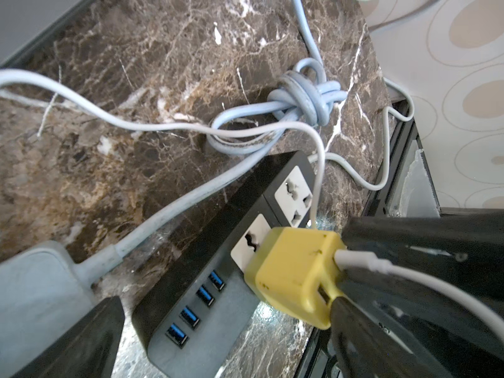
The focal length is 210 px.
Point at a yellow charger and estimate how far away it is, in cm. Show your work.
Pixel: (293, 272)
Opposite edges: (258, 250), (336, 284)
Apparent size = √((336 − 258)² + (284 − 250)²) = 85 px
Real size ≈ 4.5 cm
Distance = focal length × real size / apparent size = 210 × 4.5 / 85 = 11.1 cm
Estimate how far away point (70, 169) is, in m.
0.109
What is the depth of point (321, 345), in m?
0.221
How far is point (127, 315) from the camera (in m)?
0.122
